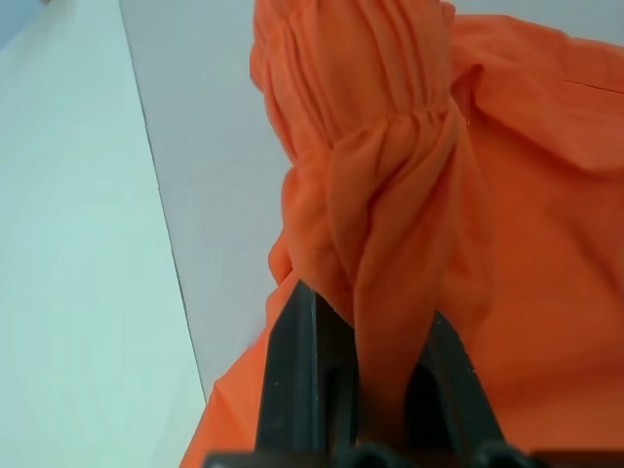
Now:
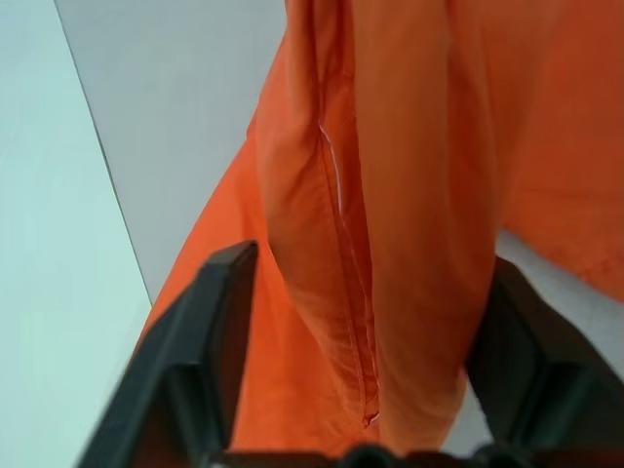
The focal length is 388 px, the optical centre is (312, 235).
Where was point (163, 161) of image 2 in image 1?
[224, 300]
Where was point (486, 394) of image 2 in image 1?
on the gripper
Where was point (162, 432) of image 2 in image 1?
on the gripper
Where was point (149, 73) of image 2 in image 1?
[219, 223]
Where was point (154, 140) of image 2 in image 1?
[217, 281]
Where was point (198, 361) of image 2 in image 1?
on the gripper
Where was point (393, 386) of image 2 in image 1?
on the gripper
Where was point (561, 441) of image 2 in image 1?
on the gripper
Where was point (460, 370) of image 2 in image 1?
on the gripper
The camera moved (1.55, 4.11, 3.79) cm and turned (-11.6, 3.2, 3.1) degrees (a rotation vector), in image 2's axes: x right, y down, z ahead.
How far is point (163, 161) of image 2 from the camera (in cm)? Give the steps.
Match in image 1: (224, 300)
Lens distortion: small
Without the rotation = (224, 300) rotated by (11.6, -3.2, -3.1) degrees = (204, 226)
Shift in y = 226 - 161 = 65 px
Pixels from centre = 226 - 235 = -9 px
Depth = (focal length * move down - pixels from centre * move ahead) / shift = (388 * 4.11 - (-9) * 3.79) / 65 = (1594.68 - (-34.11)) / 65 = 1628.79 / 65 = 25.1 cm
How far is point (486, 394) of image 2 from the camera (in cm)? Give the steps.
Match in image 1: it moves with the camera, so can't triangulate
Depth by eye: about 7.7 cm
